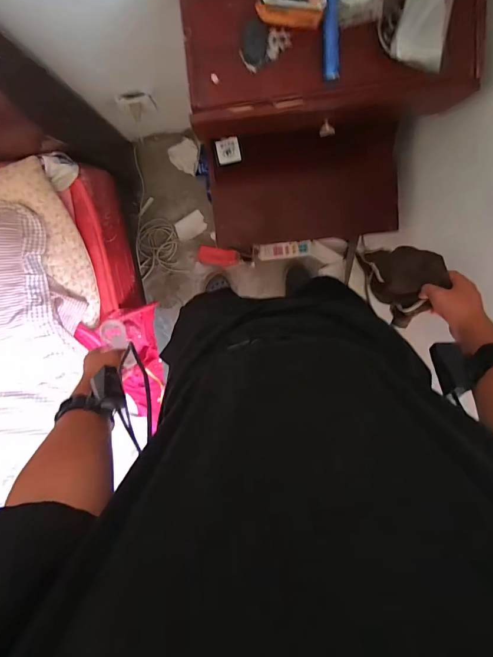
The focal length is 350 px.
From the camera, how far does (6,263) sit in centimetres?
70.4

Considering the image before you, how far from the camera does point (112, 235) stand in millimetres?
842

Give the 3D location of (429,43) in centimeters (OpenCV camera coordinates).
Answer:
(24.5, -38.3, 44.6)

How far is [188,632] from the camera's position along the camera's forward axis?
0.343 m

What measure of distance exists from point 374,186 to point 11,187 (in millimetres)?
795

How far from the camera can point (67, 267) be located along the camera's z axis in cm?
77.8

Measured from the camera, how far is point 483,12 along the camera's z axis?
1.487 ft

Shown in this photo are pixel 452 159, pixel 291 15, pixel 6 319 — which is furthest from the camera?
pixel 6 319

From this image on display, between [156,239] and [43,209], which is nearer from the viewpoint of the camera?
[43,209]

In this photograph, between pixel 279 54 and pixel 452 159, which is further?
pixel 452 159

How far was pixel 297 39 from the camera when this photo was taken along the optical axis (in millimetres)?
463

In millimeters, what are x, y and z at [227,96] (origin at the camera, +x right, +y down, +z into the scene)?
(-28, -338, 480)

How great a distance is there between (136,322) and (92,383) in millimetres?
505

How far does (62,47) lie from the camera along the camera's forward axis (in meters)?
0.681

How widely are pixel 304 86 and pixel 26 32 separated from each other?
59.1 centimetres

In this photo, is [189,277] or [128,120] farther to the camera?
[189,277]

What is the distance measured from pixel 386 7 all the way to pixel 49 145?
2.207 feet

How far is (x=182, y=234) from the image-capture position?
117.9 centimetres

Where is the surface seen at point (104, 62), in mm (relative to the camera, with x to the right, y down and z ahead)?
(-323, -606, 736)

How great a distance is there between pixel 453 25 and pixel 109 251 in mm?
769

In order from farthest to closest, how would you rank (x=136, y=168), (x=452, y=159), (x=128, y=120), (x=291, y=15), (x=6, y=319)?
(x=136, y=168)
(x=128, y=120)
(x=6, y=319)
(x=452, y=159)
(x=291, y=15)

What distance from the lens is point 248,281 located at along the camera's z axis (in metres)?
1.208

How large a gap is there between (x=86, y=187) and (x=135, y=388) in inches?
19.65
